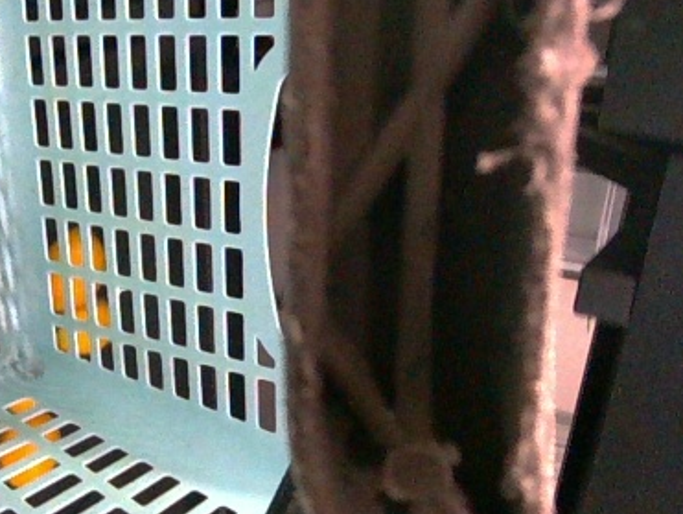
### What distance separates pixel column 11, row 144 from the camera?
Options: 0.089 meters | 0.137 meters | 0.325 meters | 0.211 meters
0.325 meters

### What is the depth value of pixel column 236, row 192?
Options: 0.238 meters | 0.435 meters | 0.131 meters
0.435 meters

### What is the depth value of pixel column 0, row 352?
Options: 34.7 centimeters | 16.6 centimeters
34.7 centimeters

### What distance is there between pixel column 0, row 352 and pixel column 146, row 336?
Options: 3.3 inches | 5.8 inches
3.3 inches

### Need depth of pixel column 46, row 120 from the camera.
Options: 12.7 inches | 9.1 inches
12.7 inches

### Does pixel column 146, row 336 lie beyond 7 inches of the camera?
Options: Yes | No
Yes

